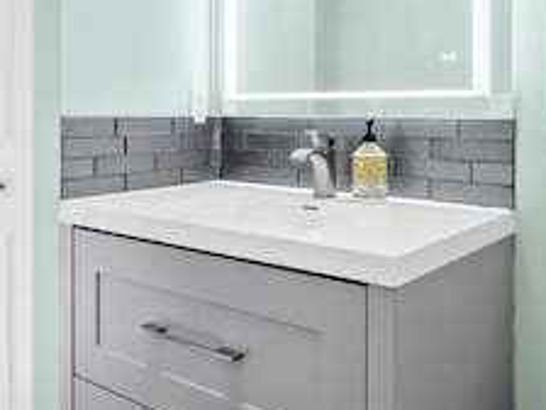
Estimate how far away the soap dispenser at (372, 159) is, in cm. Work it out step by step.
Edges: (371, 120), (369, 198)
Actual span ≈ 19.2 cm
Span in pixels = sqrt((371 - 369)^2 + (198 - 120)^2) = 78 px
Focal length ≈ 680 px
Depth = focal length * actual span / span in pixels = 680 * 19.2 / 78 = 167.4 cm
